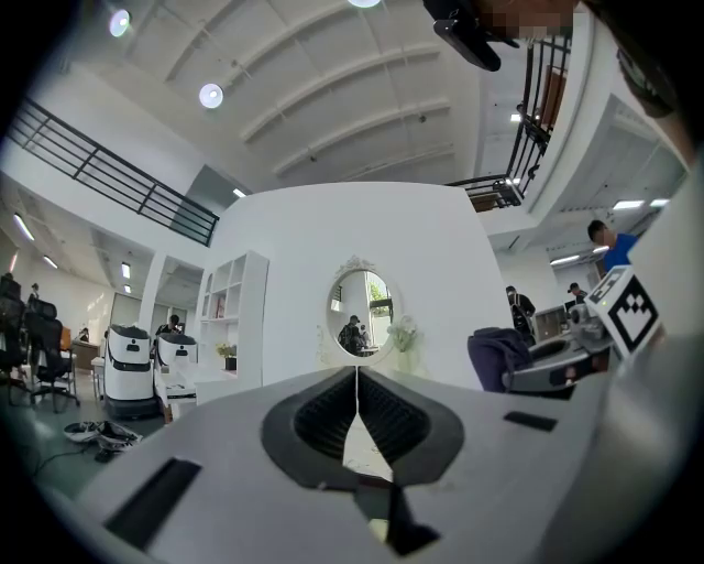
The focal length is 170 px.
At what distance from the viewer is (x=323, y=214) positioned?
148.6 cm

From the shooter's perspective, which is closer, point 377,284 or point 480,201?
point 377,284

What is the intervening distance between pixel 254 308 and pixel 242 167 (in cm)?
438.8

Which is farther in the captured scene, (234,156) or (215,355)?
(234,156)

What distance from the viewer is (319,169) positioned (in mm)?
4503

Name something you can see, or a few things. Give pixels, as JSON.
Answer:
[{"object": "oval mirror", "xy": [360, 314]}]

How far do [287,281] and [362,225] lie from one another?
2.654 ft

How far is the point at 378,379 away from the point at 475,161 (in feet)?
17.999

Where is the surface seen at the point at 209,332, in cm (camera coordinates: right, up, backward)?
(-156.8, -55.2, -144.2)

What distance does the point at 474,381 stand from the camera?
687mm

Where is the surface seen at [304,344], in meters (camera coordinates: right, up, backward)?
(-0.361, -0.466, -1.166)

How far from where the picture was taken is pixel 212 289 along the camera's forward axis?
5.215ft

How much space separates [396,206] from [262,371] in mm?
1804

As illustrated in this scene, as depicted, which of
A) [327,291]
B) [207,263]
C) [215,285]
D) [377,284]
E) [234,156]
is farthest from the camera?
[234,156]

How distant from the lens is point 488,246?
2.798 feet

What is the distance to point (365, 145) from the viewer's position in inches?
153.17

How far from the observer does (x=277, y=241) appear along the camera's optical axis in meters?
1.662

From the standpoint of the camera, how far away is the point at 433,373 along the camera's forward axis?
78.5 centimetres
